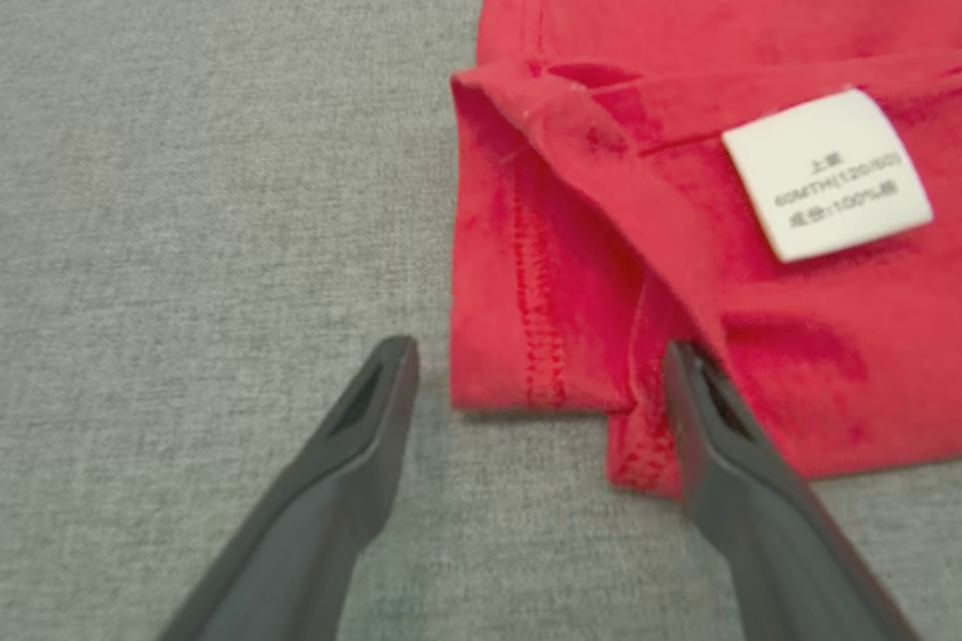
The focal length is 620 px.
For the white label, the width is 1.0 inches.
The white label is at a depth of 4.2 inches.
